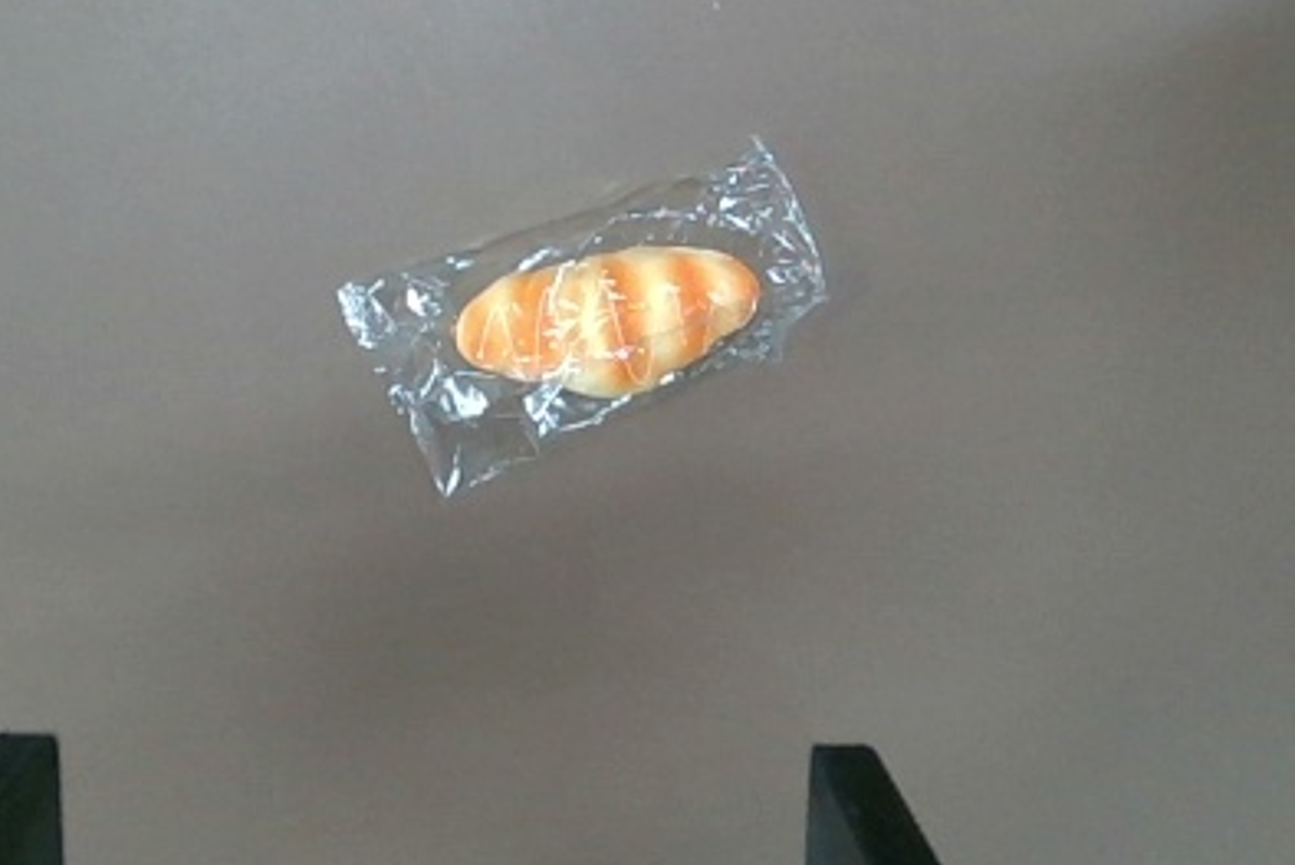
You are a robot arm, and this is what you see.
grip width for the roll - 2.4 inches.
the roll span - 5.2 inches.
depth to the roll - 21.5 inches.
